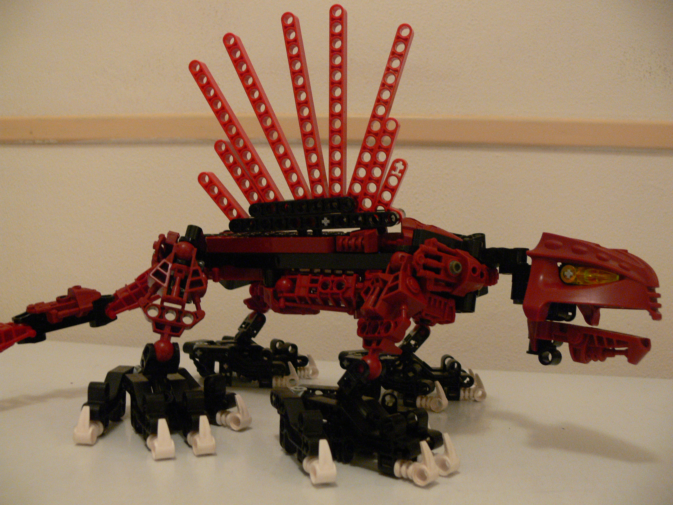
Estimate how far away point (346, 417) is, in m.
0.262
